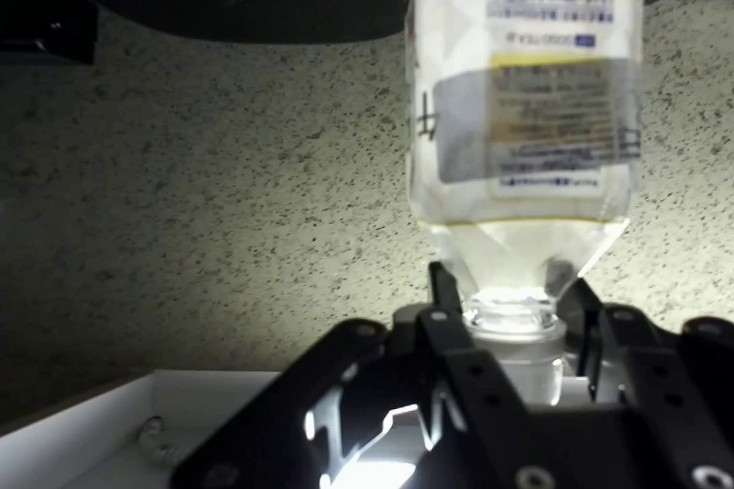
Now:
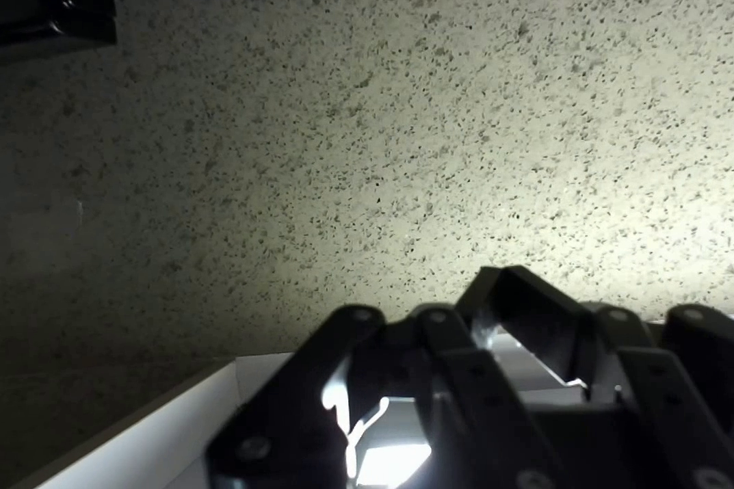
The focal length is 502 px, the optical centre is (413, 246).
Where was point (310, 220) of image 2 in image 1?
[248, 248]
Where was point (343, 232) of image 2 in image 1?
[277, 263]
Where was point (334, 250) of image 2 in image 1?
[266, 279]
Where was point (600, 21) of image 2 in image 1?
hidden
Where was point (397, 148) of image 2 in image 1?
[336, 196]
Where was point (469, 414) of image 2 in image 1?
on the gripper
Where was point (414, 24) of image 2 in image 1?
[366, 93]
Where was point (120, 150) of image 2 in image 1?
[74, 159]
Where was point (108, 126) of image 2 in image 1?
[66, 135]
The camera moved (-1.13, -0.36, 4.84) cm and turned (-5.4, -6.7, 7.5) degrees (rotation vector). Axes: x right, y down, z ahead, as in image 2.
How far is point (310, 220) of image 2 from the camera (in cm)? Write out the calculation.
Same point in image 1: (248, 248)
Lens distortion: small
Corrected for the turn = (248, 248) rotated by (5.4, 6.7, -7.5) degrees = (309, 219)
Shift in x = 309 - 310 = -1 px, too small to triangulate
Depth: about 41.1 cm
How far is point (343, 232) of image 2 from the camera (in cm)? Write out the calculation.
Same point in image 1: (277, 263)
Lens distortion: small
Corrected for the turn = (277, 263) rotated by (5.4, 6.7, -7.5) degrees = (338, 229)
Shift in x = 338 - 343 = -5 px, too small to triangulate
Depth: about 40.9 cm
